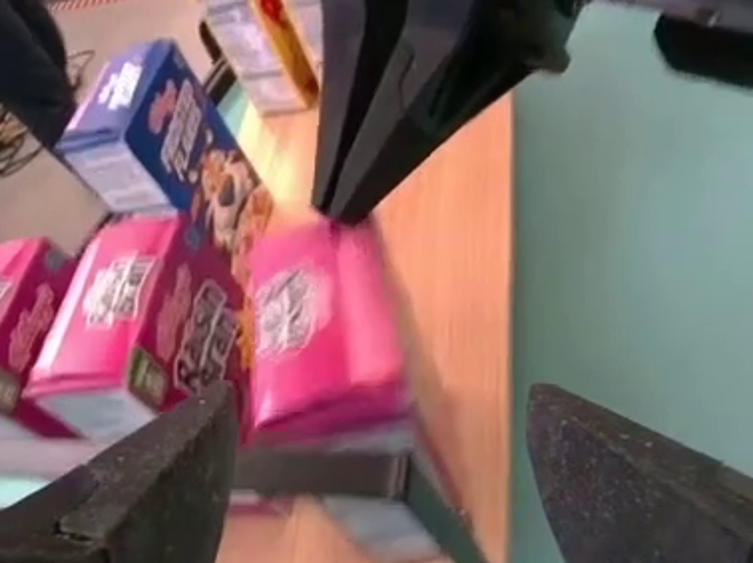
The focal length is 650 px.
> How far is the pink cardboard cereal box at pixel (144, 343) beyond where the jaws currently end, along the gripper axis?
Roughly 9 centimeters
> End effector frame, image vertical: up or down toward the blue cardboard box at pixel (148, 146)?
Up
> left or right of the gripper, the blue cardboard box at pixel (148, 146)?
Left
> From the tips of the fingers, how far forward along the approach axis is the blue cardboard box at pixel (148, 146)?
Roughly 21 centimeters
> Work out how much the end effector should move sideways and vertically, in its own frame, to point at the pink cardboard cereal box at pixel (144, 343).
Left: 7 centimeters and down: 3 centimeters
